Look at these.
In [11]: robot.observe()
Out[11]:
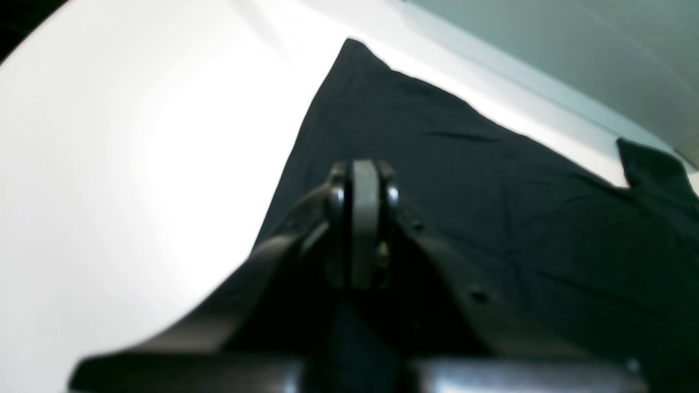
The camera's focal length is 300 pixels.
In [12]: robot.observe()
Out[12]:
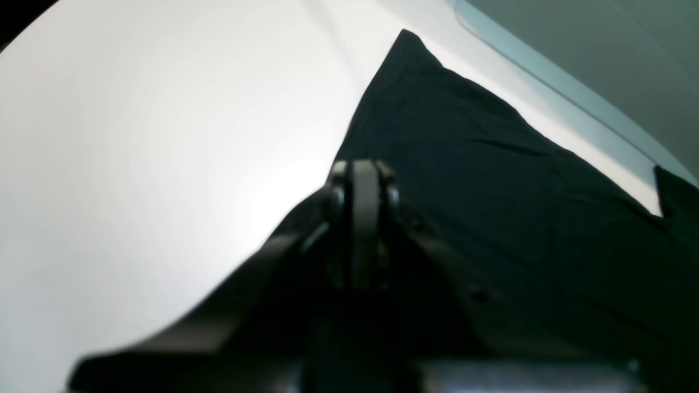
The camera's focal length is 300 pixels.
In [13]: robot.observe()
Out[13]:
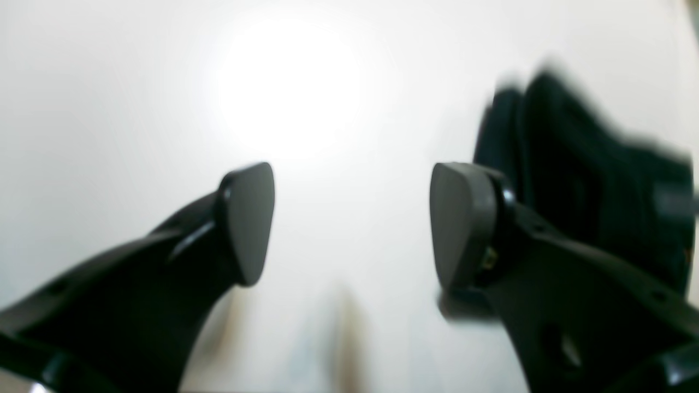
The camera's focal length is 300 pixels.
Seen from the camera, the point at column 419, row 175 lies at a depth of 23.5 cm.
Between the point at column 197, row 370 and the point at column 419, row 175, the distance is 19.5 cm.
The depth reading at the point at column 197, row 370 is 16.6 cm.
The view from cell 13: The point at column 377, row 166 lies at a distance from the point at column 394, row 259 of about 7.1 cm.
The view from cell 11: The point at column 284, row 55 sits 33.9 cm from the camera.
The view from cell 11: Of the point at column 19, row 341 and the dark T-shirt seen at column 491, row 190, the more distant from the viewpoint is the dark T-shirt seen at column 491, row 190.
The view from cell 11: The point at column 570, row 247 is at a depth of 32.4 cm.
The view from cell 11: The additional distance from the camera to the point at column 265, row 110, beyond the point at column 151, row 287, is 9.7 cm.
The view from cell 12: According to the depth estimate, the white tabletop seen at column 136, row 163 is 20.5 cm from the camera.
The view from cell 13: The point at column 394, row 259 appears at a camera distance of 21.5 cm.
